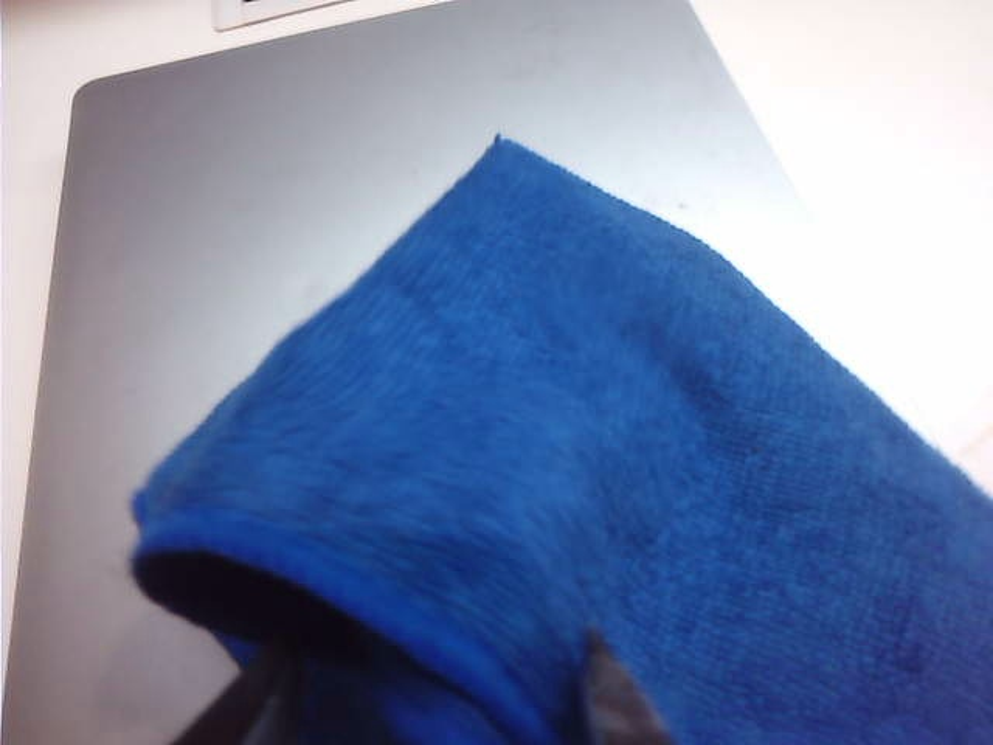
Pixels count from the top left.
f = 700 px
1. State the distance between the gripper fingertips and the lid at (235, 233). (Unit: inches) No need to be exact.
It's 7 inches.
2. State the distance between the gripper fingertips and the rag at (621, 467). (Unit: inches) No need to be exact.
It's 3 inches.
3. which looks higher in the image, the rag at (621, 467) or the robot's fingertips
In the image, the rag at (621, 467) appears higher than the robot's fingertips.
